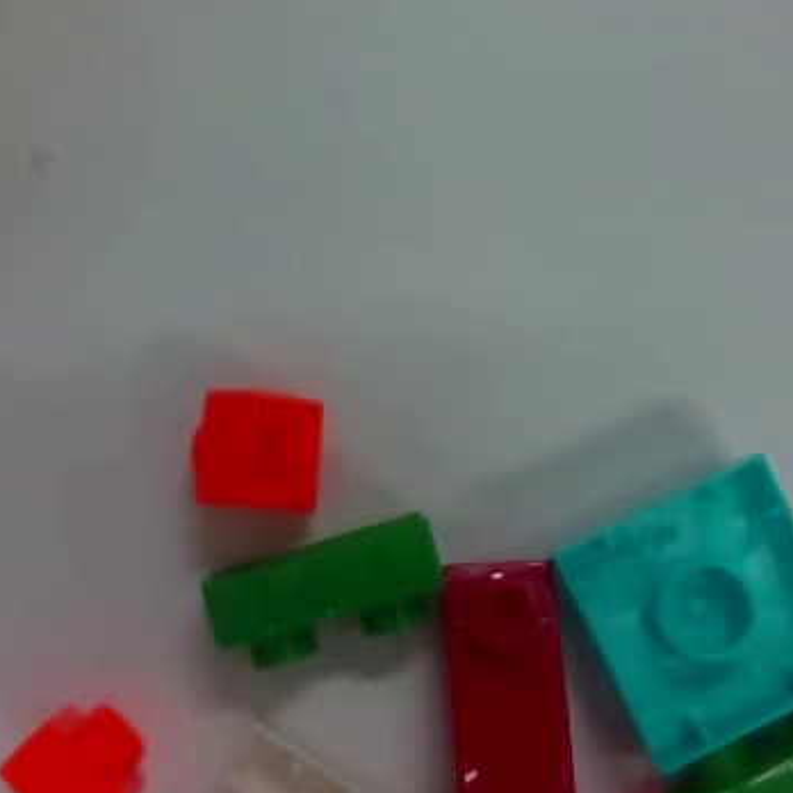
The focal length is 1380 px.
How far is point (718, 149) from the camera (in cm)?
20.5
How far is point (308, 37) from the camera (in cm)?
20.8
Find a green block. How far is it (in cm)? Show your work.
Location: (320, 584)
Opposite edges: (213, 629), (437, 561)
Size in pixels = √((437 - 213)² + (629 - 561)²) = 234 px
Real size ≈ 3.1 cm
Distance = focal length · real size / size in pixels = 1380 · 3.1 / 234 = 18.3 cm
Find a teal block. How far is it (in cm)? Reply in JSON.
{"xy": [707, 609], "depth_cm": 18.7}
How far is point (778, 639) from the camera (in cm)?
18.5
